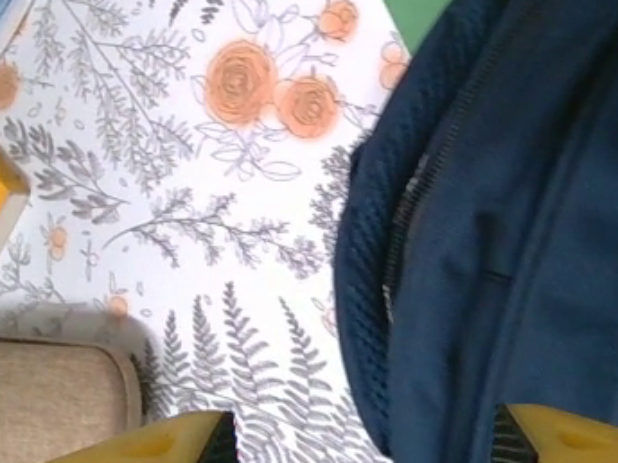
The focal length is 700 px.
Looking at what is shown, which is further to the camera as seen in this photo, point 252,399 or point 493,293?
point 252,399

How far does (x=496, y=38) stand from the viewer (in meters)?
0.186

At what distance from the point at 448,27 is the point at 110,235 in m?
0.224

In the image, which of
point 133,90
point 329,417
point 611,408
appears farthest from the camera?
point 133,90

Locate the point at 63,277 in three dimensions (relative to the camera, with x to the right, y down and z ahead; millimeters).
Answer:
(-129, 24, 384)

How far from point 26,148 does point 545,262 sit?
32.1 cm

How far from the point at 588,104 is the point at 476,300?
0.190ft

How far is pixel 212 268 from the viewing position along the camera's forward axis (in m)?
0.330

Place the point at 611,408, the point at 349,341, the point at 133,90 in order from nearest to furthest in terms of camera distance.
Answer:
the point at 611,408
the point at 349,341
the point at 133,90

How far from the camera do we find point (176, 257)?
1.122 feet

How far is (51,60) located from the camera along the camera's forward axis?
15.57 inches

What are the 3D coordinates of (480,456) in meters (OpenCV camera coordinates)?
(0.045, 0.059, 0.186)

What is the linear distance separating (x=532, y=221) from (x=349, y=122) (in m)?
0.130

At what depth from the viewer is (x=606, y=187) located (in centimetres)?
16.9

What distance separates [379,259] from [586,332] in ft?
0.211

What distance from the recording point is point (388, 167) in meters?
0.209

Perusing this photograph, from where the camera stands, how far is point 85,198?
0.377 m

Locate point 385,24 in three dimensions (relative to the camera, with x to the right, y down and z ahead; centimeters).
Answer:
(3.2, -8.6, 28.5)

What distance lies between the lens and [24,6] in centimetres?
40.7

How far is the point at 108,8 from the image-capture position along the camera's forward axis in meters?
0.373

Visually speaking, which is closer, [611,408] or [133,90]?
[611,408]

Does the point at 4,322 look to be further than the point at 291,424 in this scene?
Yes

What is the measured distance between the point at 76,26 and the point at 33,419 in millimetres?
205
